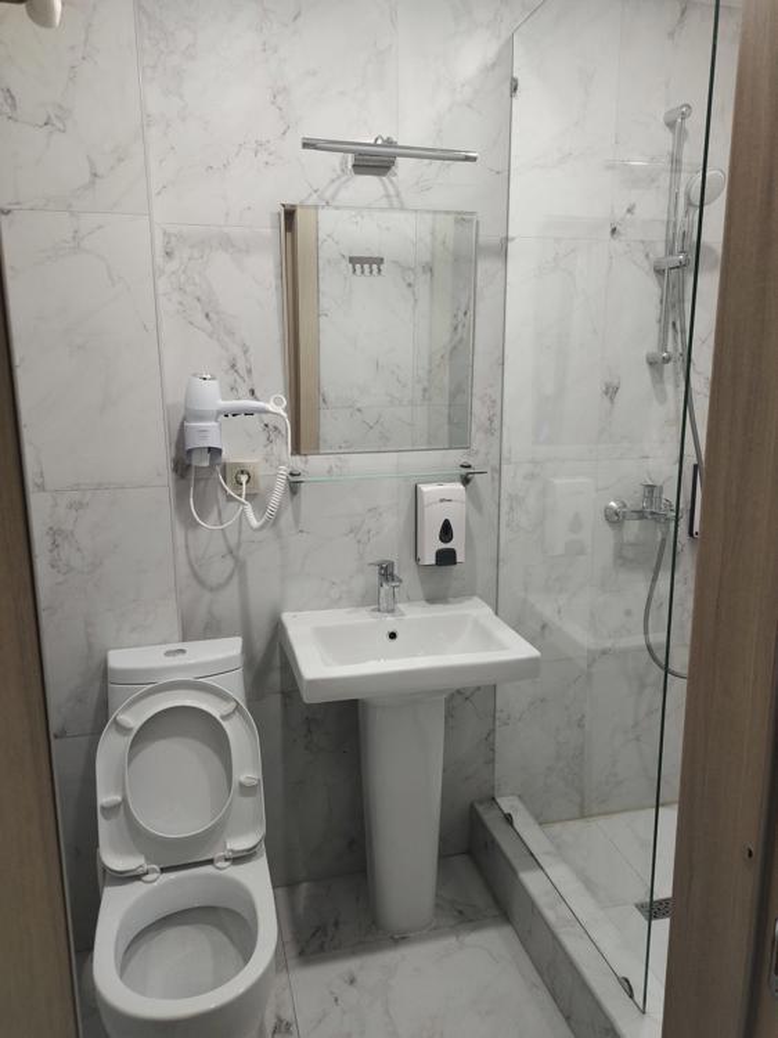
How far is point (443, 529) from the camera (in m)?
1.97
